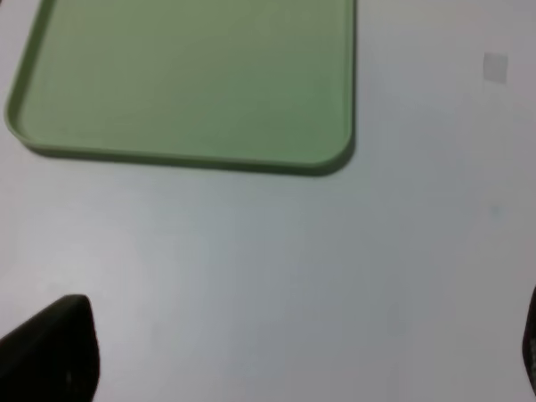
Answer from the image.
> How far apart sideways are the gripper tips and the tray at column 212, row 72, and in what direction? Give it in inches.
2.4 in to the left
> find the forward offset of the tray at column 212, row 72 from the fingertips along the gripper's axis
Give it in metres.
0.324 m
